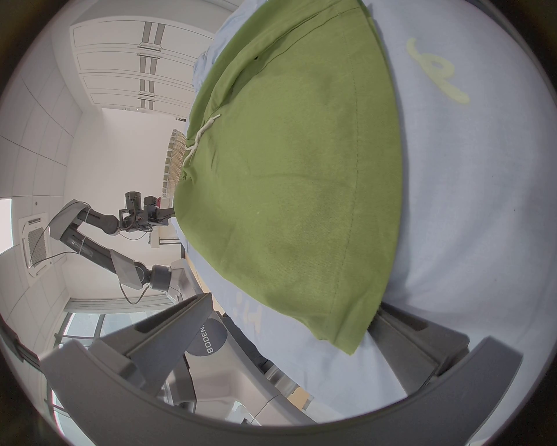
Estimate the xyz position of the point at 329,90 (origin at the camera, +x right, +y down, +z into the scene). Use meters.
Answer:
(0.031, -0.080, 0.069)

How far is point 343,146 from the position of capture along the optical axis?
69 millimetres

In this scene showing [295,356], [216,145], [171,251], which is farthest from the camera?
[171,251]

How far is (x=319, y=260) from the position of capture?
0.078m

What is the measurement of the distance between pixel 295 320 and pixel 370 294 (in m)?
0.056

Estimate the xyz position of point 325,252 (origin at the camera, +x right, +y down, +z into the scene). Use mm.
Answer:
(25, 16, 77)

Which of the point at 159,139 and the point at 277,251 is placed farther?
the point at 159,139

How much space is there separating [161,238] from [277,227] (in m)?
3.640

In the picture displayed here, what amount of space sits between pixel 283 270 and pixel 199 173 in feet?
0.904

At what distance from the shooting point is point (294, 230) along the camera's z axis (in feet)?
0.309

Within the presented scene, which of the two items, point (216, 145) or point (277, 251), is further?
point (216, 145)

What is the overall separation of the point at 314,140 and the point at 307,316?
0.101 meters

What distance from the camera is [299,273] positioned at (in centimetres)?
8.6

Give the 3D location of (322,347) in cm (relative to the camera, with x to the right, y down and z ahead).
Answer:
(2.7, 7.4, 7.2)

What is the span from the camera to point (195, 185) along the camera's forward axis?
0.953 ft

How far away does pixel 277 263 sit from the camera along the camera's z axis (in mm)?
99

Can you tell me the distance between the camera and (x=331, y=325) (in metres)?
0.063

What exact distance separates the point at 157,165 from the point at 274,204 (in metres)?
3.127

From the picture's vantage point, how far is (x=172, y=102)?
133.3 centimetres

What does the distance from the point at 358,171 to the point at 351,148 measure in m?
0.013

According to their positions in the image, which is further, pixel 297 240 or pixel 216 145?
pixel 216 145

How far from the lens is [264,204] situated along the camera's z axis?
0.118 m

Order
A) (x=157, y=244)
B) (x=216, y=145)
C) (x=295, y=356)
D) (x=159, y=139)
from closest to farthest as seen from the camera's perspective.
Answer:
(x=295, y=356) < (x=216, y=145) < (x=159, y=139) < (x=157, y=244)
